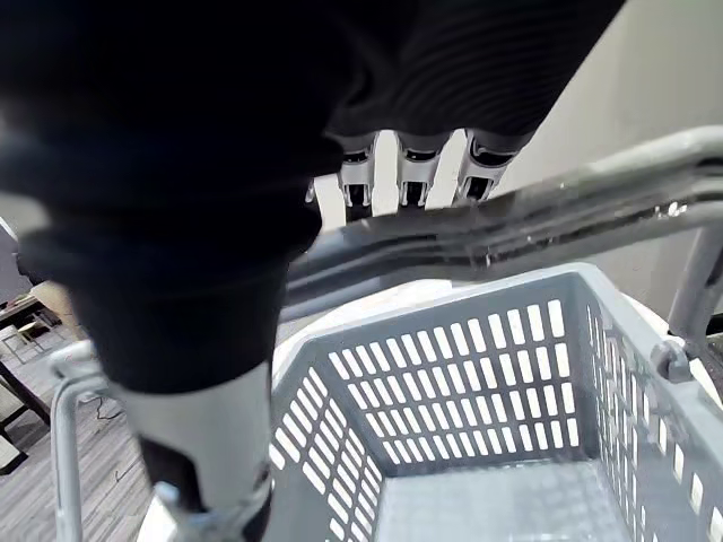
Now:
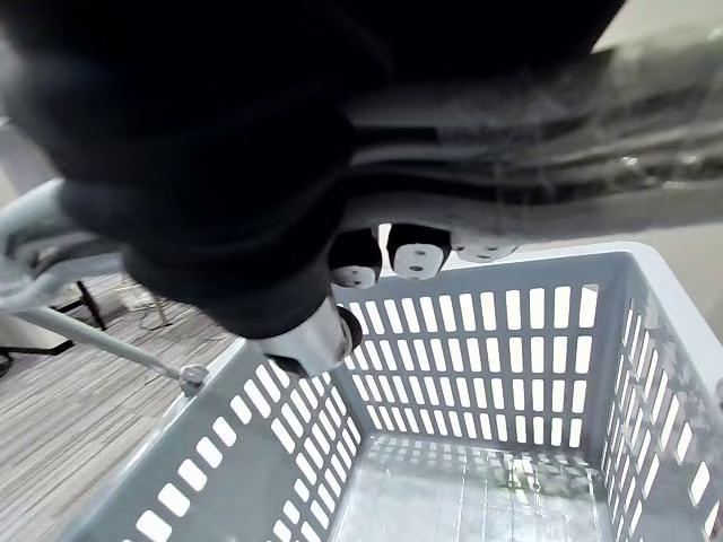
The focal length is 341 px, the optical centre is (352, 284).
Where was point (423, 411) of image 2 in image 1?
[435, 437]
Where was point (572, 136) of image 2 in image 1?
moved
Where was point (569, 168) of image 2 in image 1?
moved
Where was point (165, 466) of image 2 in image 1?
out of view
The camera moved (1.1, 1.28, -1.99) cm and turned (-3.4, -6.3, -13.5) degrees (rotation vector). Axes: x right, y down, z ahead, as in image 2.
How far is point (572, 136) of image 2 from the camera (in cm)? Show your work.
In image 1: it moved, so can't triangulate
Depth ≈ 6.5 cm
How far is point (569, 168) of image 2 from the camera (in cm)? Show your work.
In image 1: it moved, so can't triangulate
Depth ≈ 6.9 cm
